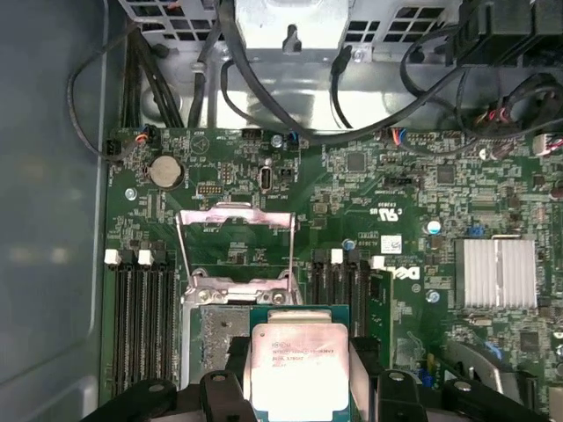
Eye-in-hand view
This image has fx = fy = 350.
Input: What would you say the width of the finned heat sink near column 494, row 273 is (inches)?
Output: About 1.8in.
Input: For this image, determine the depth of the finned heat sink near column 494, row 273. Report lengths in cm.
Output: About 20.9cm.
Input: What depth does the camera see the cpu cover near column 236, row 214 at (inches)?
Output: About 8.8in.
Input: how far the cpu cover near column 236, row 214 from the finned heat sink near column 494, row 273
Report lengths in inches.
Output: About 6.4in.
